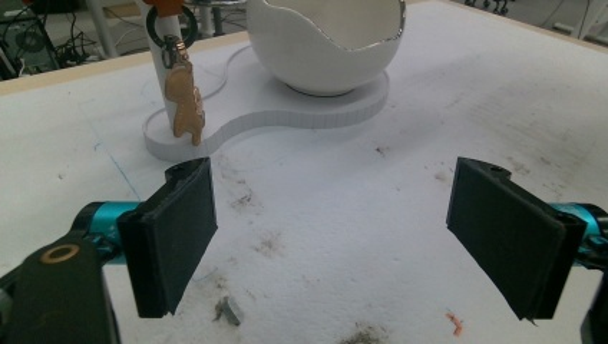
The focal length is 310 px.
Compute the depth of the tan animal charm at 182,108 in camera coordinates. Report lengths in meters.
I'd say 0.198 m.
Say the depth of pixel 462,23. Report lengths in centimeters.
The depth is 55.3 cm.
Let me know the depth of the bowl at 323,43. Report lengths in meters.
Maybe 0.227 m.
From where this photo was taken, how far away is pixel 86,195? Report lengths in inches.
Looks like 7.9 in.
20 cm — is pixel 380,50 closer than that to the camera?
no
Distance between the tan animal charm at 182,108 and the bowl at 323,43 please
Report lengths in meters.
They're about 0.110 m apart.
